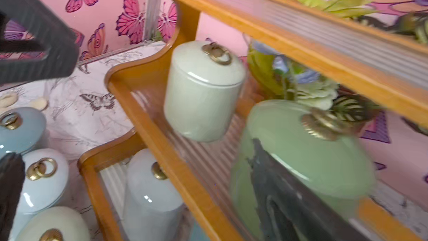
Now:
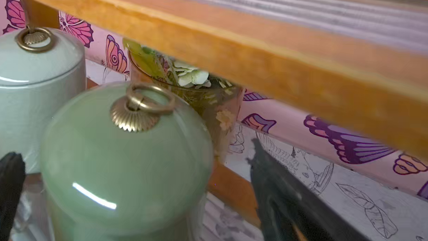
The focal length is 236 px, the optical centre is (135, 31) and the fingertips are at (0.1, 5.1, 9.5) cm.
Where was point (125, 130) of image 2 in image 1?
[314, 136]
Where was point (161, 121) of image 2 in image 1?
[339, 139]
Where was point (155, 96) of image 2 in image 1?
[332, 121]
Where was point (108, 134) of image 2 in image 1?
[301, 135]
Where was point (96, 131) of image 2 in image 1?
[291, 131]
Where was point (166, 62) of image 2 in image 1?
[290, 83]
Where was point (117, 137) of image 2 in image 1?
[309, 138]
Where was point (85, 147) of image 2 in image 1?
[285, 138]
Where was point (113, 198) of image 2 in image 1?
[307, 172]
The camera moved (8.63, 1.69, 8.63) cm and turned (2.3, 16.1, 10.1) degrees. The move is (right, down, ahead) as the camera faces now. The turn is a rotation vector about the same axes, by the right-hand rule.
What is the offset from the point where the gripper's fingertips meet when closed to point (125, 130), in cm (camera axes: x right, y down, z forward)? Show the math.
Match in image 1: (314, 136)
Lens distortion: small
Without the rotation = (314, 136) rotated by (-2.3, -16.1, -10.1) degrees = (241, 107)
Shift in x = 241 - 125 = 116 px
Pixels from centre = 241 - 135 = 106 px
Depth = (focal length × move right - pixels from centre × move ahead) / shift = (236 × 8.63 - 106 × 8.63) / 116 = (2036.68 - 914.78) / 116 = 1121.9 / 116 = 9.7 cm
Right of the camera ≈ -0.4 cm
Down from the camera ≈ 3.8 cm
Offset = (right, down, depth) - fingertips = (-0.4, 3.8, 9.7) - (0.1, 5.1, 9.5) = (-0.5, -1.3, 0.2) cm
Between the fingers? maybe
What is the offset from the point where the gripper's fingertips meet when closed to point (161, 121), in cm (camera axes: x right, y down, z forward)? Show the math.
Match in image 1: (339, 139)
Lens distortion: small
Without the rotation = (339, 139) rotated by (-2.3, -16.1, -10.1) degrees = (259, 104)
Shift in x = 259 - 161 = 98 px
Pixels from centre = 259 - 135 = 124 px
Depth = (focal length × move right - pixels from centre × move ahead) / shift = (236 × 8.63 - 124 × 8.63) / 98 = (2036.68 - 1070.12) / 98 = 966.56 / 98 = 9.9 cm
Right of the camera ≈ 1.1 cm
Down from the camera ≈ 3.5 cm
Offset = (right, down, depth) - fingertips = (1.1, 3.5, 9.9) - (0.1, 5.1, 9.5) = (1.0, -1.6, 0.4) cm
Between the fingers? maybe
